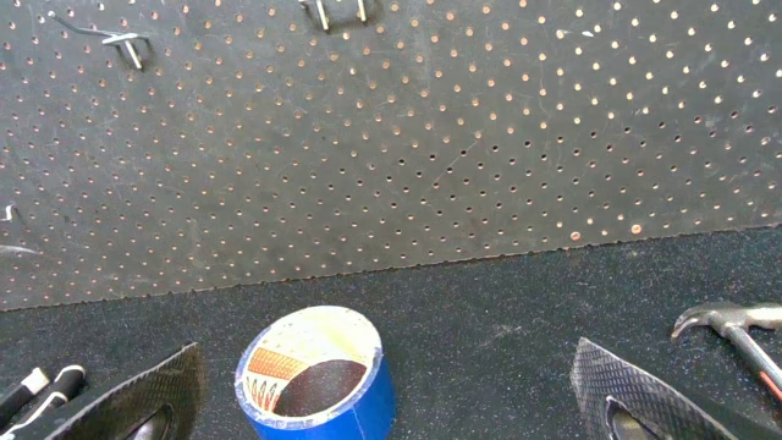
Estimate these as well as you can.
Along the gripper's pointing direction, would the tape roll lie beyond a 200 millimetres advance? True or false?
false
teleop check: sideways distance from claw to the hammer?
217 millimetres right
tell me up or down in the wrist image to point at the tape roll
down
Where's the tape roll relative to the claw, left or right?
left
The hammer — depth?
255 millimetres
